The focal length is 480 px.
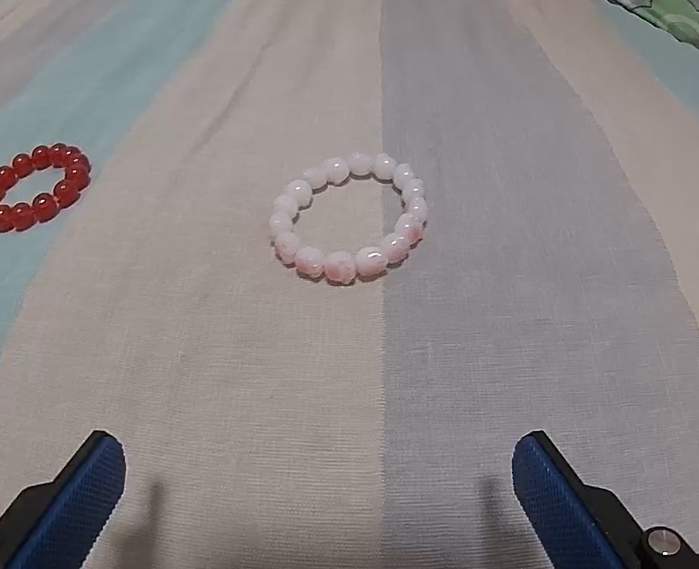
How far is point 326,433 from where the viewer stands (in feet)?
0.495

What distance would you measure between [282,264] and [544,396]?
114mm

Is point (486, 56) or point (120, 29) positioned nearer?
point (486, 56)

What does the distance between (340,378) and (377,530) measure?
53 mm

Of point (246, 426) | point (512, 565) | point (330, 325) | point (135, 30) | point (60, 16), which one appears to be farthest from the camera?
point (60, 16)

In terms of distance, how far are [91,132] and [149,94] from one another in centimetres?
5.0

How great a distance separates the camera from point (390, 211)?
0.695 feet

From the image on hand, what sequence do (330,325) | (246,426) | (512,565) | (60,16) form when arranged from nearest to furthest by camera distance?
(512,565) → (246,426) → (330,325) → (60,16)

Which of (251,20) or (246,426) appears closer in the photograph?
(246,426)

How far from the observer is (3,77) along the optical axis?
1.089 ft

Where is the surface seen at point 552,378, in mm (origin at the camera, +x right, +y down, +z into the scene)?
(76, 34, 166)

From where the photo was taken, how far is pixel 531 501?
0.100 meters

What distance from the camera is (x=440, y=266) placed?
19.6 centimetres

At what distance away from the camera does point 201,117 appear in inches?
10.46

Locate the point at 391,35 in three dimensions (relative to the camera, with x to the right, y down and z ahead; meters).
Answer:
(0.036, -0.202, 0.356)

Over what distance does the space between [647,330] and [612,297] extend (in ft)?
0.072

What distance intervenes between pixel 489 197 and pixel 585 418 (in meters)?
0.116

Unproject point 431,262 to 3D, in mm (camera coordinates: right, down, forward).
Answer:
(34, -9, 197)

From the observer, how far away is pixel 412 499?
0.455ft

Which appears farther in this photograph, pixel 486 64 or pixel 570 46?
pixel 570 46

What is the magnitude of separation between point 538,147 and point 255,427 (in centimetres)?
21.8

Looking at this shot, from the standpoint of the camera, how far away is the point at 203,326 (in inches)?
6.82

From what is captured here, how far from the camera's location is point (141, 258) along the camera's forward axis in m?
0.194
